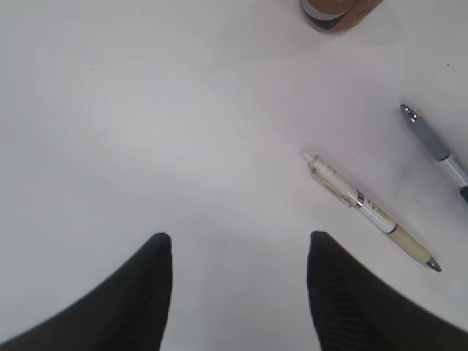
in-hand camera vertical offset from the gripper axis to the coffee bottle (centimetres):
8 up
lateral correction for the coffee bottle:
right
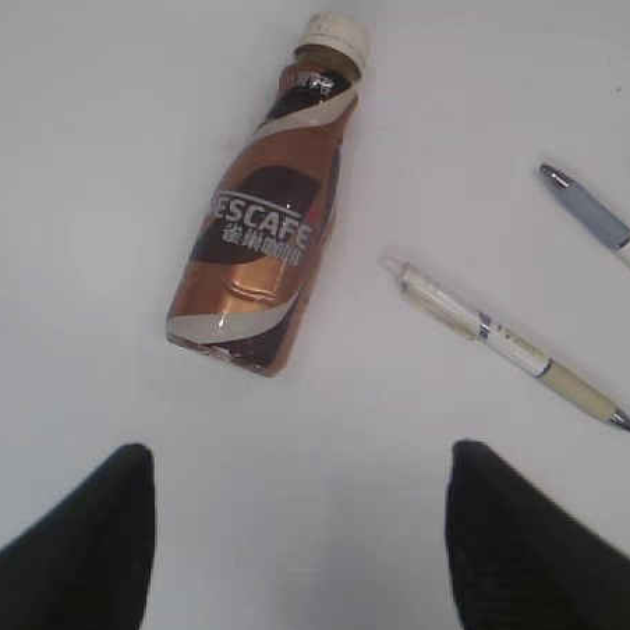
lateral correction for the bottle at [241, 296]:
left
